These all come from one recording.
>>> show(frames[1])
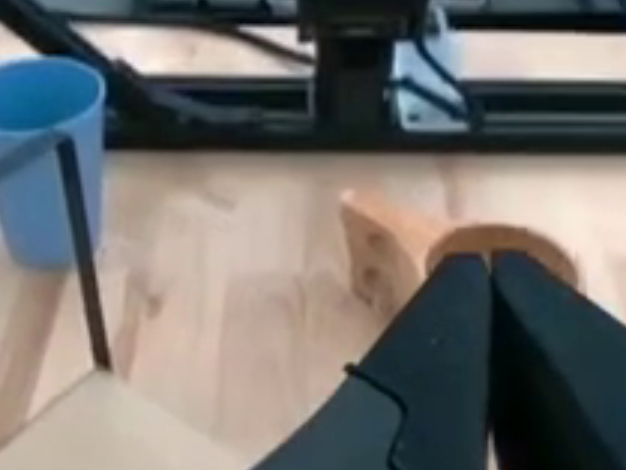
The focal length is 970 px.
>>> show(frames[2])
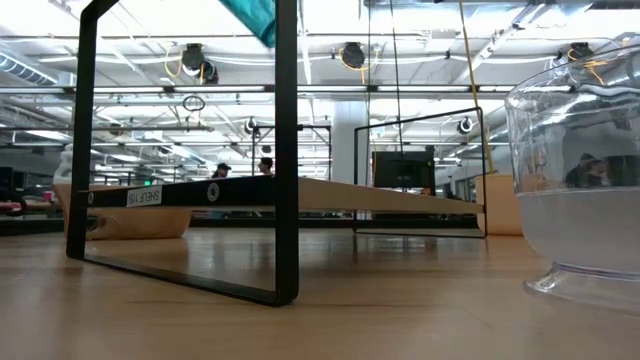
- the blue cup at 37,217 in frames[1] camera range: 565 mm
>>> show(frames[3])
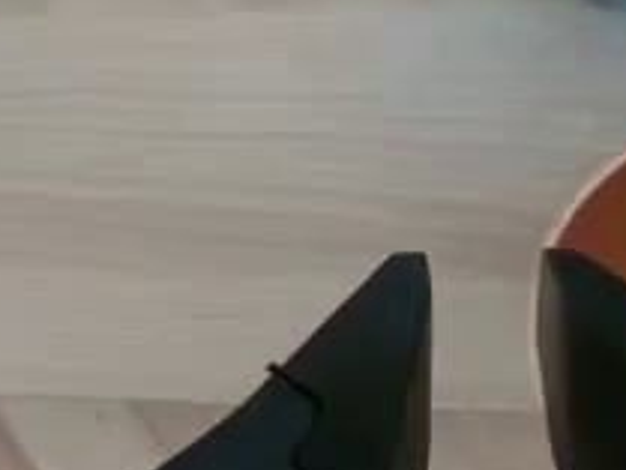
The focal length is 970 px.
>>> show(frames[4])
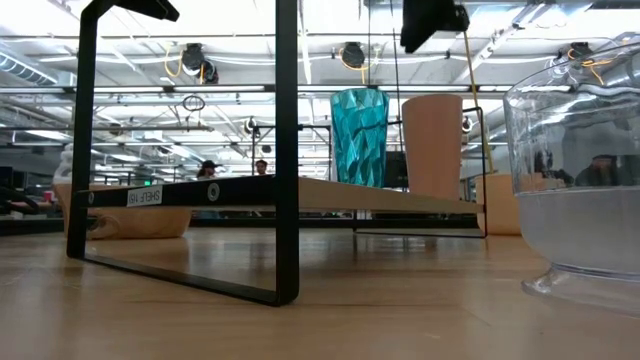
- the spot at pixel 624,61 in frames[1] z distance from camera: 774 mm
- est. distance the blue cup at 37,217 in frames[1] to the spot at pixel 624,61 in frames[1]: 481 mm
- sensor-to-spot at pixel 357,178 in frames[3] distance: 306 mm
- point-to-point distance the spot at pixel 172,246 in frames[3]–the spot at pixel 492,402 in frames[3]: 113 mm
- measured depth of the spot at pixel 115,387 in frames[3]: 328 mm
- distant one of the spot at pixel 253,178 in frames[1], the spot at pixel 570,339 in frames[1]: The spot at pixel 253,178 in frames[1]
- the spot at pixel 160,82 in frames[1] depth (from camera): 724 mm
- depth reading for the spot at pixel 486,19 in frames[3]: 295 mm
